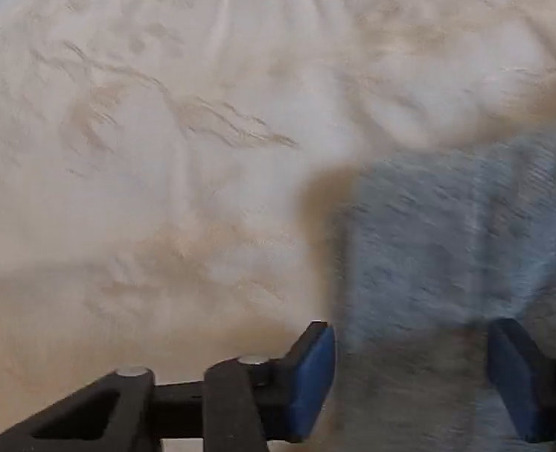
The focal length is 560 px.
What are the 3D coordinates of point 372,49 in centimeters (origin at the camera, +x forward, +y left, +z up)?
(18.7, -3.2, 6.2)

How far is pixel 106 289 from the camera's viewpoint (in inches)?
8.46

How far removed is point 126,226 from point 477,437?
15.1 centimetres

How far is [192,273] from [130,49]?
0.398 ft

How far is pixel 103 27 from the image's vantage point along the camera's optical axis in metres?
0.271

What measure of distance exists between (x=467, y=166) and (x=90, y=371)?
0.162m

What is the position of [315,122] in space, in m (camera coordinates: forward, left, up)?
(0.188, -0.012, 0.035)

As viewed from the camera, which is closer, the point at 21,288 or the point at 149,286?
the point at 149,286

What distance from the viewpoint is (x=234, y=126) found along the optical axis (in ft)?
0.671

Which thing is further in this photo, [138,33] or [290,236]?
[138,33]

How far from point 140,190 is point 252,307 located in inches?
2.88

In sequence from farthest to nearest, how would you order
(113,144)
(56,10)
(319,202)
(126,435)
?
1. (56,10)
2. (113,144)
3. (319,202)
4. (126,435)

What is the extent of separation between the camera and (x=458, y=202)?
0.144 meters

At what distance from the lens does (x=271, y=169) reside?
191mm

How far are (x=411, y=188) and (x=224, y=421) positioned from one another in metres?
0.095

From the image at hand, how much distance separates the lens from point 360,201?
0.164m

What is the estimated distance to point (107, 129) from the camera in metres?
0.241

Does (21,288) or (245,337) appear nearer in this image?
(245,337)

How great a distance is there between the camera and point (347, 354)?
0.493ft

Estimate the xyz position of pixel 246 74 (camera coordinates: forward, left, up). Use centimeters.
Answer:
(21.1, 1.3, 5.8)

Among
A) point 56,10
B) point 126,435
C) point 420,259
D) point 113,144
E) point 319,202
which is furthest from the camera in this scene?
point 56,10

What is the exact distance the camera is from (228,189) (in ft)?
0.647

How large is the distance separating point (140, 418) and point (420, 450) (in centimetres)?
8.1
